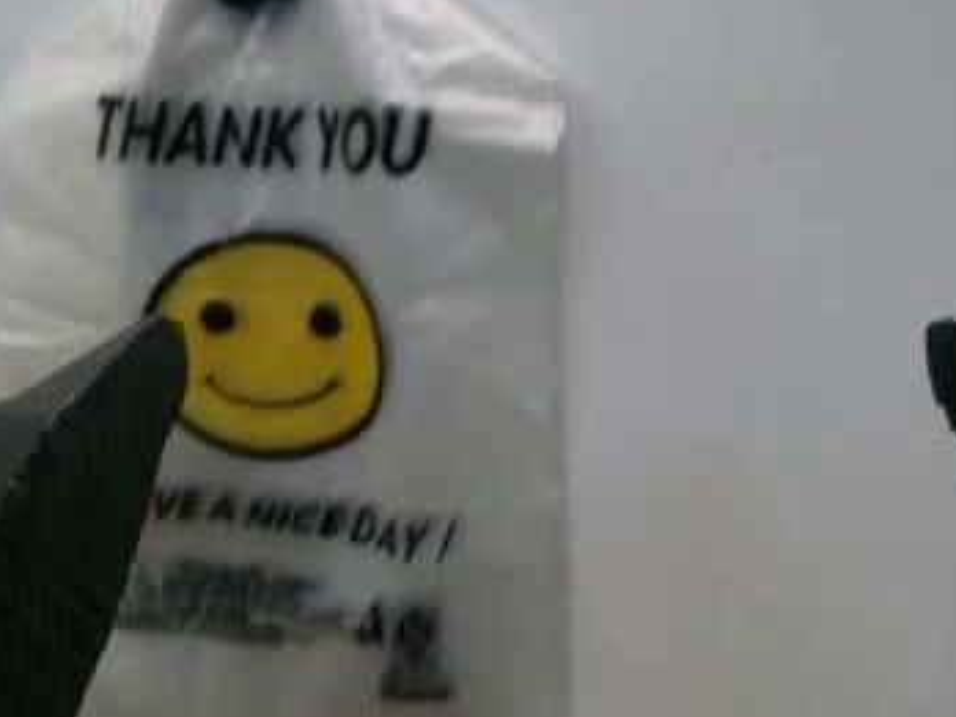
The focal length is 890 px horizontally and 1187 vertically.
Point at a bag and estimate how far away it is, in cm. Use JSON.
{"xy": [295, 157], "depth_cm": 44.9}
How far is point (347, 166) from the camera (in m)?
0.432
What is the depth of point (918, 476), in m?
0.427
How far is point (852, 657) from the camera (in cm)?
44.6
